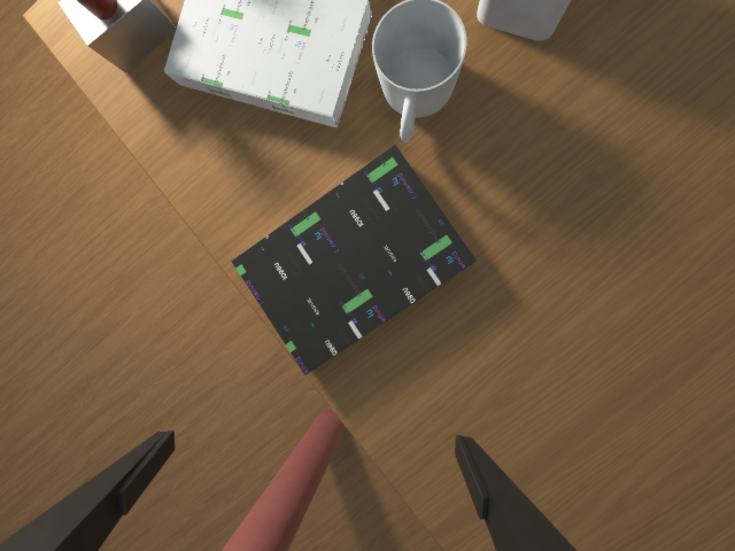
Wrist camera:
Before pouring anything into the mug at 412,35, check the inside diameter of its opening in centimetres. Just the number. 8.3
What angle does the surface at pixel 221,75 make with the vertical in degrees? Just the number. 90
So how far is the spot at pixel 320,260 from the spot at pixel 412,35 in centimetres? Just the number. 25.2
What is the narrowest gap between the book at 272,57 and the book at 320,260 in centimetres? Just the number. 6.0
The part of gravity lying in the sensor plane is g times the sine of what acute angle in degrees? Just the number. 6
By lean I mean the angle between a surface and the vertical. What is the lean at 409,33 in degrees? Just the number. 4
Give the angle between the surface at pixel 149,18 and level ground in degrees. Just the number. 90
